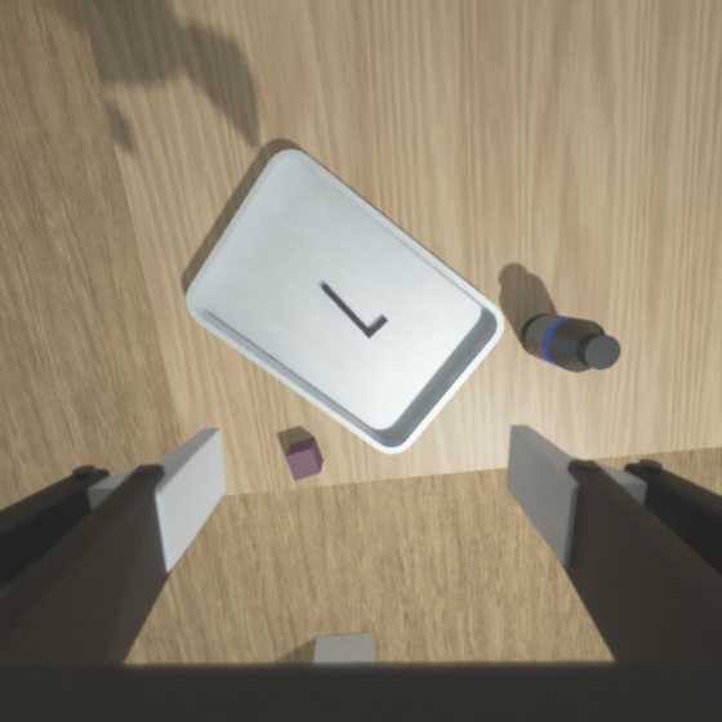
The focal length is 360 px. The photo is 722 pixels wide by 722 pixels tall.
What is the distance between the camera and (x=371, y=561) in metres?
1.447

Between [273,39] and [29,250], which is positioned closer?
[273,39]

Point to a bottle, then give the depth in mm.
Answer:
[569, 343], 325 mm

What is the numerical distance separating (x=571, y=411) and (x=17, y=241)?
1670 mm

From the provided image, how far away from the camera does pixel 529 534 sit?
141.5 cm

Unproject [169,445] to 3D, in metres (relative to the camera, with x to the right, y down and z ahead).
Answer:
(-0.719, 0.317, 1.354)

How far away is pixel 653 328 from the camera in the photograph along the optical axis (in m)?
0.407

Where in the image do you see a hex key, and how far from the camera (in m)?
(352, 313), 0.397 m

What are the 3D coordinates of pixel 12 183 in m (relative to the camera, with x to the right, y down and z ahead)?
(-1.133, -0.576, 1.172)

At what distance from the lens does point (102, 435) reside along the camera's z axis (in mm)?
1348

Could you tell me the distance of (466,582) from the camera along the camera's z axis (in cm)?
146.2

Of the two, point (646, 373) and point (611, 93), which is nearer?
point (611, 93)

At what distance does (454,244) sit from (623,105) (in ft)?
0.688

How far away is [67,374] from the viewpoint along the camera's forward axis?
130.2 cm

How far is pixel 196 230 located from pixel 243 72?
6.32 inches

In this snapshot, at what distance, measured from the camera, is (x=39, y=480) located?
4.557 ft

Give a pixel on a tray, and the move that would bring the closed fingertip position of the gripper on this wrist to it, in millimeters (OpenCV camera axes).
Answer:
(370, 276), offset (9, -126, 272)

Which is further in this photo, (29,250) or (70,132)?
(29,250)

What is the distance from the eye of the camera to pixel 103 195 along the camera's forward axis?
1176 mm

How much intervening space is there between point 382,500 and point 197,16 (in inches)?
54.38

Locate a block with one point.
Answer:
(304, 459)
